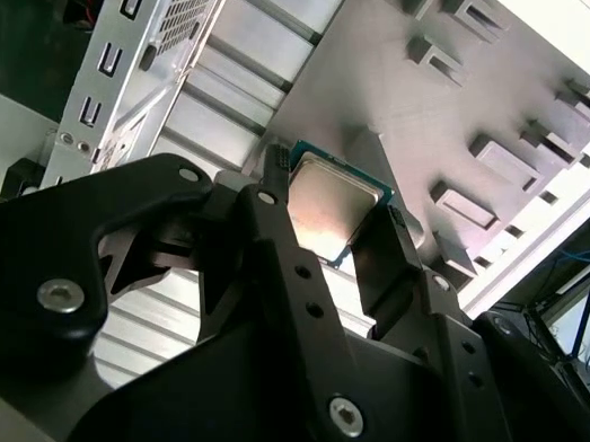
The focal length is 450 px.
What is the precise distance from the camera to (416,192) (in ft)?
1.203

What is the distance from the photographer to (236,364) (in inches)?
2.76

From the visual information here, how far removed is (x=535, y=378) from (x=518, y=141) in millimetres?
287

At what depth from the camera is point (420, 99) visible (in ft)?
1.078

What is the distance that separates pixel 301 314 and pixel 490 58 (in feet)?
0.992

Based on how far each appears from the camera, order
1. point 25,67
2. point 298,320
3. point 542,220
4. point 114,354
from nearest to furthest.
point 298,320, point 25,67, point 542,220, point 114,354

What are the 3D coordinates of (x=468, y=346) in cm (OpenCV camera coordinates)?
(3.7, 2.7, 9.5)

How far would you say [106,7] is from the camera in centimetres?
15.1

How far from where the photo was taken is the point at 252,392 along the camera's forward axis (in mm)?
67

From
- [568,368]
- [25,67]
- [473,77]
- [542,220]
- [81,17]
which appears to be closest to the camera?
[81,17]

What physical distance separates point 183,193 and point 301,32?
247 mm

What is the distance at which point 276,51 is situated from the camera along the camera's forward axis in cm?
31.9

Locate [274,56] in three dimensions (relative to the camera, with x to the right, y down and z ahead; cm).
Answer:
(-1.4, -11.8, 32.1)

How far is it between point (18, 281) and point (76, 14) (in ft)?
0.467

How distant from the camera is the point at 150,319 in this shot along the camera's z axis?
45.1 cm

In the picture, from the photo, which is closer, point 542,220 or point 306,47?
point 306,47

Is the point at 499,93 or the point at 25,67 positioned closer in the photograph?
the point at 25,67

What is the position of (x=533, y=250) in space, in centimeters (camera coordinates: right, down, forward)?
(21.7, 2.7, 40.4)

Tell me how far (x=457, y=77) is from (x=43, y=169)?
0.853 feet

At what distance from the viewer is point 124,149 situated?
0.329 meters

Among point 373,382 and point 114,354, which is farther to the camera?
point 114,354

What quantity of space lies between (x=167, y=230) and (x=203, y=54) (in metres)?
0.250

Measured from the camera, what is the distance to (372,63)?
317 millimetres
